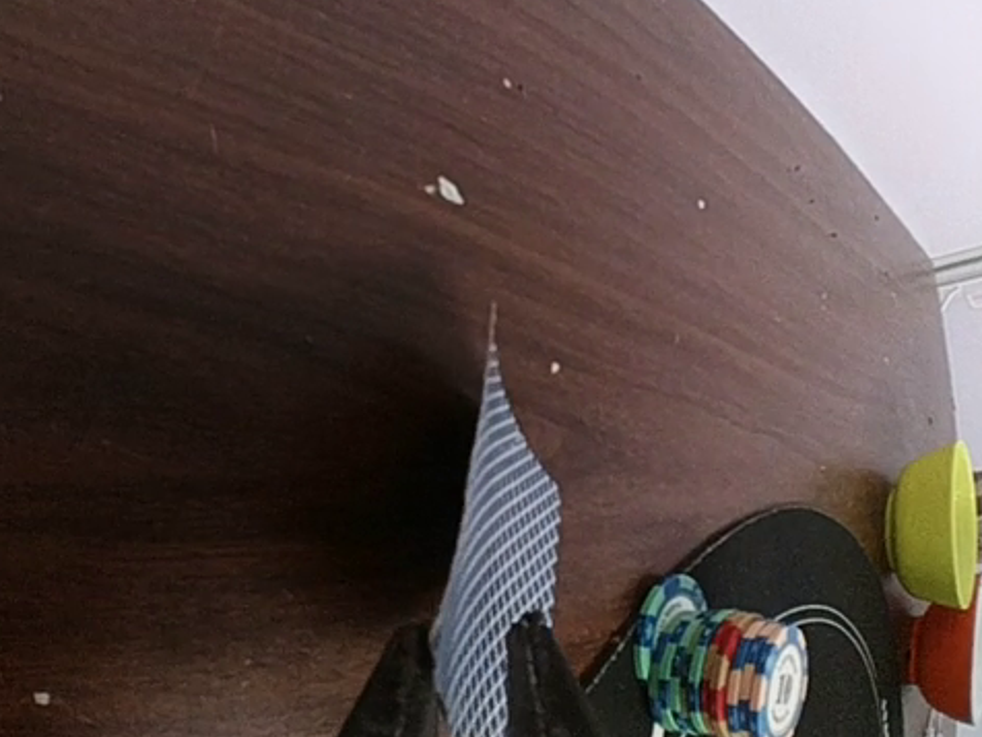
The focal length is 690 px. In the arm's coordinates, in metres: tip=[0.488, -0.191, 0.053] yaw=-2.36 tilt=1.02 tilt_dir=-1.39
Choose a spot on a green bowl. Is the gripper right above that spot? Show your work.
Green bowl: pixel (931, 527)
Going straight down, the gripper lands at: (323, 619)
Gap right in the image: about 0.377 m
Gap up in the image: about 0.001 m
Image right, in the arm's axes = (cos(yaw), sin(yaw)) = (cos(-2.36), sin(-2.36)) = (-0.710, -0.704)
Image up, in the arm's axes = (-sin(yaw), cos(yaw)) = (0.704, -0.710)
Move = gap right * image right + gap up * image up = 0.377 * (-0.710, -0.704) + 0.001 * (0.704, -0.710) = (-0.267, -0.266) m
Target = tip + move = (0.488, -0.191) + (-0.267, -0.266) = (0.221, -0.457) m
Length of the move = sqrt((-0.267)^2 + (-0.266)^2) = 0.377 m
Lined up (within 0.02 m)? 0.377 >= 0.02, so no
